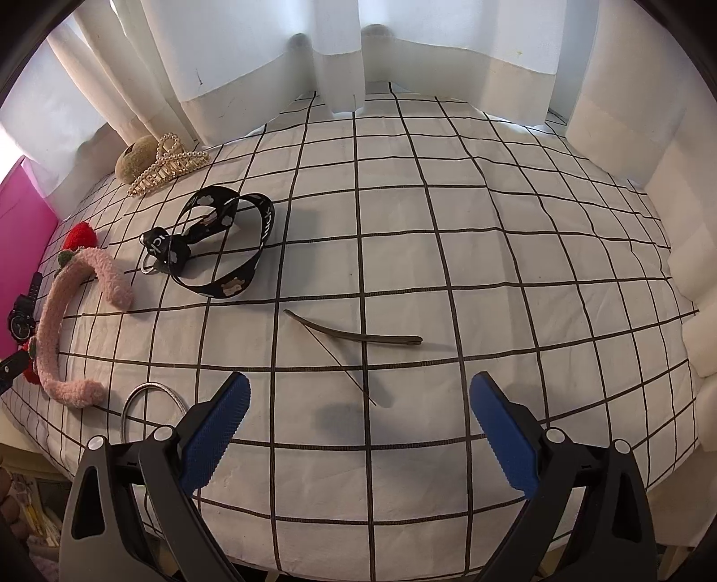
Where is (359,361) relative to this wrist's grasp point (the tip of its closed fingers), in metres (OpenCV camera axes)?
(-0.001, -0.009, 0.002)

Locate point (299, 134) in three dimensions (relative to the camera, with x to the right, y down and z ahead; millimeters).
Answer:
(-57, -160, 219)

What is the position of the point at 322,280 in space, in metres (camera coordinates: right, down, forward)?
(-0.020, -0.014, 0.150)

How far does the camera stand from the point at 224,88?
0.17 metres

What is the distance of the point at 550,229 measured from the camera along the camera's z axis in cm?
15.4

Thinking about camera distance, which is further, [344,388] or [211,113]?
[211,113]

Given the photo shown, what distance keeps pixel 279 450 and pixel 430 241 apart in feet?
0.46

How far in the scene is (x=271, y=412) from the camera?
0.404 feet

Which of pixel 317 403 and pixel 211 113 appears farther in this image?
pixel 211 113

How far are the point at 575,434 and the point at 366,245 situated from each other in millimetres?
163

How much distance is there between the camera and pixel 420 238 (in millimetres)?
156

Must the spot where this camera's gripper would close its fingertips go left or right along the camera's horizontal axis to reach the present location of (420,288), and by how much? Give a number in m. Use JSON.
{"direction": "right", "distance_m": 0.031}

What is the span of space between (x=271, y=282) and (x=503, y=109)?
0.27m

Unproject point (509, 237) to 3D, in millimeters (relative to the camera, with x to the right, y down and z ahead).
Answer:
(95, -43, 153)

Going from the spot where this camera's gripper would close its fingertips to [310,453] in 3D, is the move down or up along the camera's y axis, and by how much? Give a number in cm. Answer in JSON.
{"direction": "down", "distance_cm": 3.3}

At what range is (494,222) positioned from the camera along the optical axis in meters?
0.16

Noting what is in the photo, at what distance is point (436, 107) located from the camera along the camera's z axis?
0.23 metres

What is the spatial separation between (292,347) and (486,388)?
0.09m

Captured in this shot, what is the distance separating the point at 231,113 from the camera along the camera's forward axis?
199 mm

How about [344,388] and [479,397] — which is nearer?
[479,397]

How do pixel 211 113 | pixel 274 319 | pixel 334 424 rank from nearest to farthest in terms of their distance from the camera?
1. pixel 334 424
2. pixel 274 319
3. pixel 211 113

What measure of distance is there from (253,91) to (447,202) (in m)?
0.22

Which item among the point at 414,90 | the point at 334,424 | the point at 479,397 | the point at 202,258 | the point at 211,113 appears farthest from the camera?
the point at 414,90

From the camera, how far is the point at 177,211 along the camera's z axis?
193 millimetres

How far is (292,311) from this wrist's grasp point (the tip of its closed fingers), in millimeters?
52

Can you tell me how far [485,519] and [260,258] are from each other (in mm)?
191

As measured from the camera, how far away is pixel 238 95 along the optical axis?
0.19 metres
